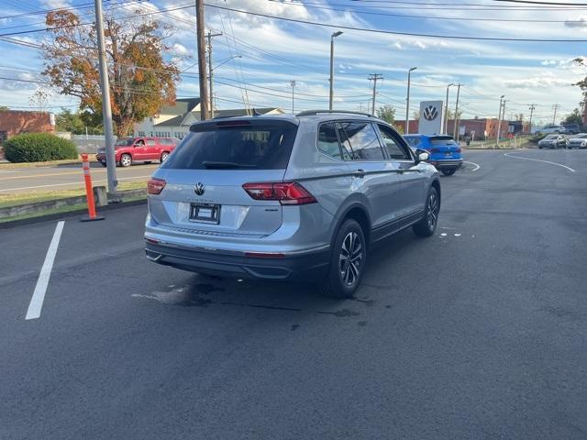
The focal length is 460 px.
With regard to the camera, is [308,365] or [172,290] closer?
[308,365]

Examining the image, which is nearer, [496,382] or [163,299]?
[496,382]

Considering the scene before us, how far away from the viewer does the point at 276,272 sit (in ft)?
12.8

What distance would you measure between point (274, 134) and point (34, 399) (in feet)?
8.96

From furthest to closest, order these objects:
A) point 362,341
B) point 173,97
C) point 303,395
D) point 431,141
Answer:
point 173,97 > point 431,141 > point 362,341 > point 303,395

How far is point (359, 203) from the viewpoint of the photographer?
15.7 ft

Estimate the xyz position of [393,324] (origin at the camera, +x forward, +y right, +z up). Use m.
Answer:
(4.11, 0.90, -0.93)

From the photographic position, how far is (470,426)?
2695mm

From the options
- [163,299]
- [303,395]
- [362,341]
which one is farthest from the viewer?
[163,299]

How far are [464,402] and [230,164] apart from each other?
2635 mm

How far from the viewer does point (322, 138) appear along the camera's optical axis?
4.45m

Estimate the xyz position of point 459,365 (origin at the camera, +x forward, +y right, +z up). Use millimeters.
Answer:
(3385, 1223, -1068)

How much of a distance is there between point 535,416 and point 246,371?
189cm

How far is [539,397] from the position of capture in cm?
298

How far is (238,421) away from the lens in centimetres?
276

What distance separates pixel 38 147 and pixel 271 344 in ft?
108

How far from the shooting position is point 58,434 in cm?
266

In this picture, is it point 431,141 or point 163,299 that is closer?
point 163,299

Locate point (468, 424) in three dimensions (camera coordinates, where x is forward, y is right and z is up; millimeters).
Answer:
(2713, 1029, -1207)

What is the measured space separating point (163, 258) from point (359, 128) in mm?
2596

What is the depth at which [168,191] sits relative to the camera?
14.4 ft

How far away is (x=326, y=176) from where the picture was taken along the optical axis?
4.26m

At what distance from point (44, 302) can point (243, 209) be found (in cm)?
246
